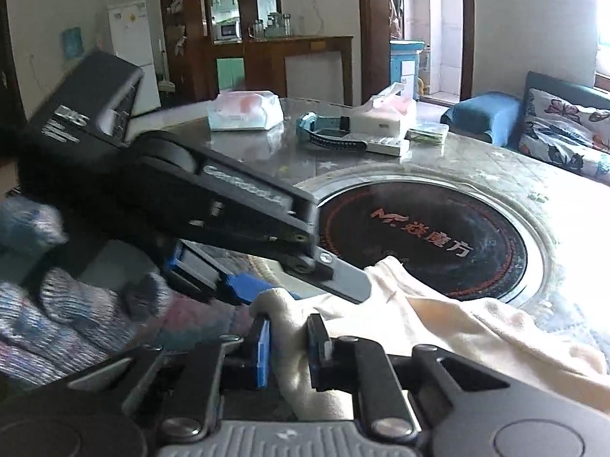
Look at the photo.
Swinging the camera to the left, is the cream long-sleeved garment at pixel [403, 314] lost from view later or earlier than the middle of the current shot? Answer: earlier
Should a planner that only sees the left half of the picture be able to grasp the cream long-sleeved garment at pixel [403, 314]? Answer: no
